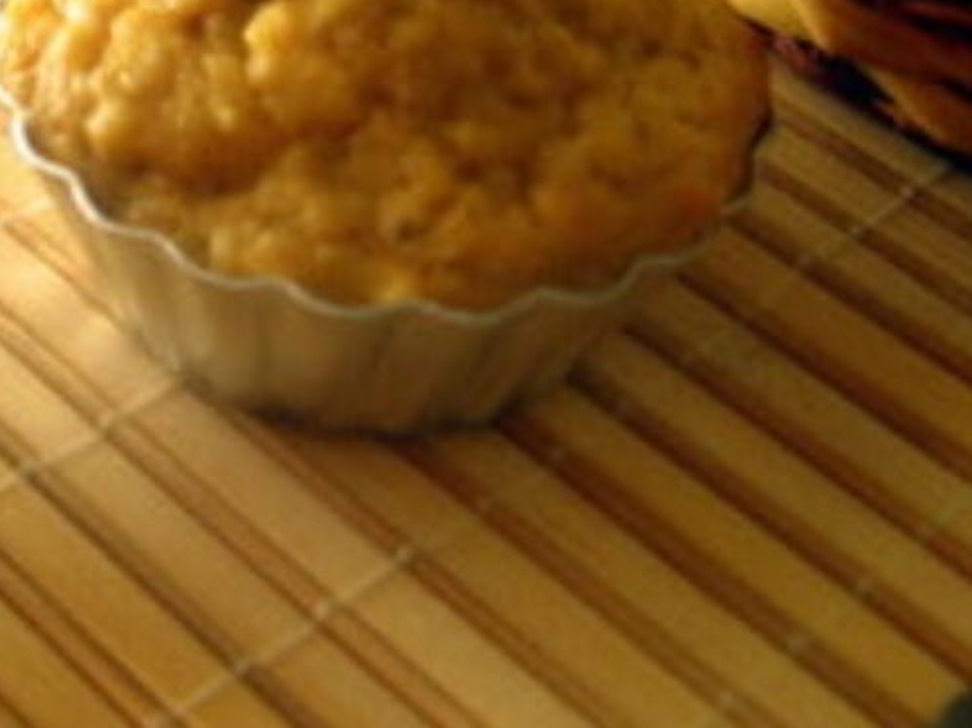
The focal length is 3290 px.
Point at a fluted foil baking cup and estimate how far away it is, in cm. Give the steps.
Pixel: (338, 340)
Endpoints: (103, 281), (574, 364)
Size in the image = sqrt((574 - 103)^2 + (364 - 281)^2) = 478 px
Real size ≈ 4.5 cm
Depth = focal length * real size / size in the image = 3290 * 4.5 / 478 = 31.0 cm
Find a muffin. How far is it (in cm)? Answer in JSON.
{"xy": [372, 112], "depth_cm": 30.8}
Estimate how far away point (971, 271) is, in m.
0.353
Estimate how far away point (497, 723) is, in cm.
29.6
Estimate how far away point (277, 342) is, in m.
0.306
